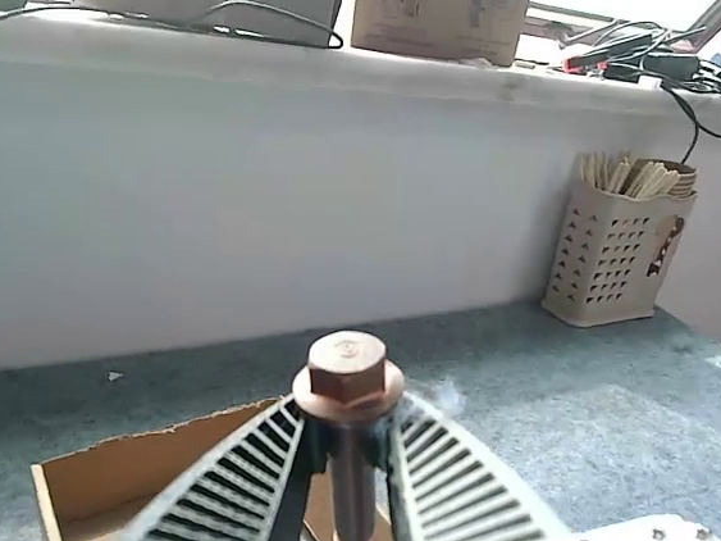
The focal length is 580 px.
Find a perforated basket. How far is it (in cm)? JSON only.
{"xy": [612, 245], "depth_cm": 63.7}
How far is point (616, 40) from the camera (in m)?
0.645
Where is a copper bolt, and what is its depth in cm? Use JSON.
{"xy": [351, 492], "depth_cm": 12.5}
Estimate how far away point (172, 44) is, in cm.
40.7
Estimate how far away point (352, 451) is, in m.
0.119
